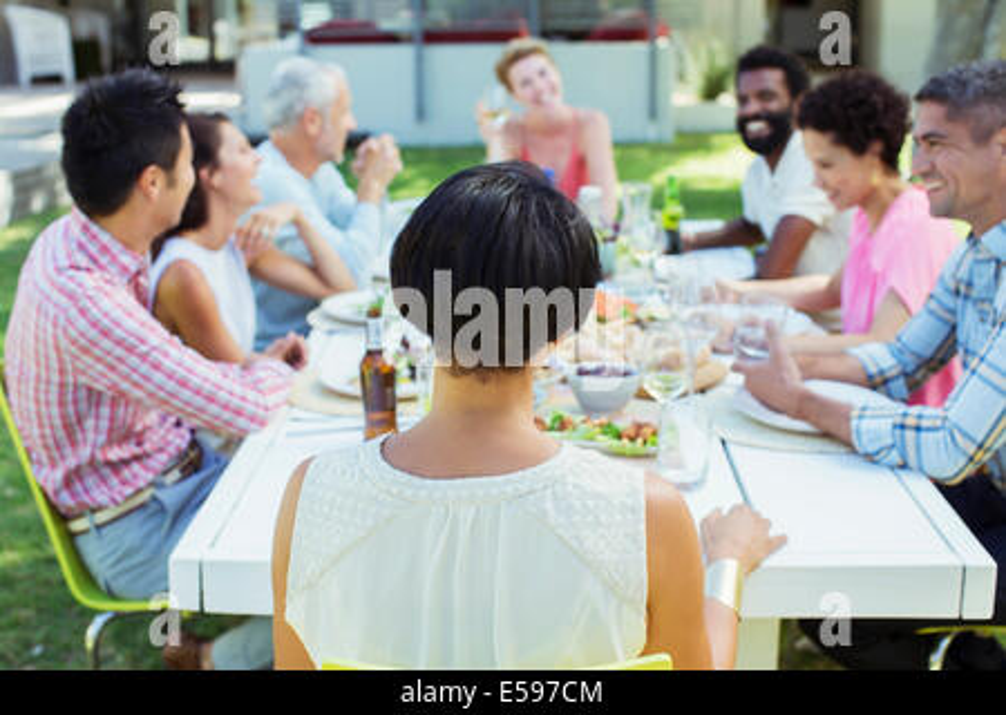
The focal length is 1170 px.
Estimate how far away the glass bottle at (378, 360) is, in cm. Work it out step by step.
Edges: (375, 300), (380, 436)
Physical span ≈ 25.8 cm
Span in pixels = √((380 - 375)² + (436 - 300)²) = 136 px
Depth = focal length × physical span / span in pixels = 1170 × 25.8 / 136 = 222.0 cm
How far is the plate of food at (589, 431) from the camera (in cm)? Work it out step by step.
Edges: (538, 426), (657, 440)
Physical span ≈ 22.2 cm
Span in pixels = √((657 - 538)² + (440 - 426)²) = 120 px
Depth = focal length × physical span / span in pixels = 1170 × 22.2 / 120 = 216.4 cm
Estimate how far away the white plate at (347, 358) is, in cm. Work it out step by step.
Edges: (316, 379), (416, 384)
Physical span ≈ 23.2 cm
Span in pixels = √((416 - 316)² + (384 - 379)²) = 100 px
Depth = focal length × physical span / span in pixels = 1170 × 23.2 / 100 = 271.4 cm
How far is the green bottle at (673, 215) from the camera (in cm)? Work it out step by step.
Edges: (672, 176), (672, 254)
Physical span ≈ 27.5 cm
Span in pixels = 254 - 176 = 78 px
Depth = focal length × physical span / span in pixels = 1170 × 27.5 / 78 = 412.5 cm
